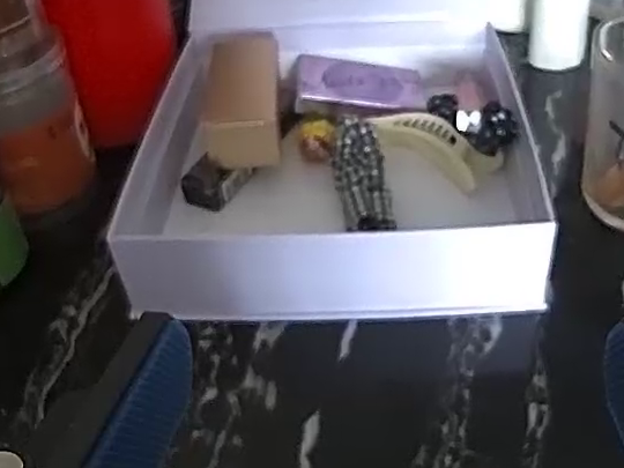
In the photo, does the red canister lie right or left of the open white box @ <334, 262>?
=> Left
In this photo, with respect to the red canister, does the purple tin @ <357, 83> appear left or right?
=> Right
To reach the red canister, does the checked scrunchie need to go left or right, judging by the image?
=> Left
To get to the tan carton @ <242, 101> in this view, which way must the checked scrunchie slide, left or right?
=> Left
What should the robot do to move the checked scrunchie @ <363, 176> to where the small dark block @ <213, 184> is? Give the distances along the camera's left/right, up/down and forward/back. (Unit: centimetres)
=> 9.1 centimetres left, then 0.6 centimetres down, then 0.0 centimetres forward
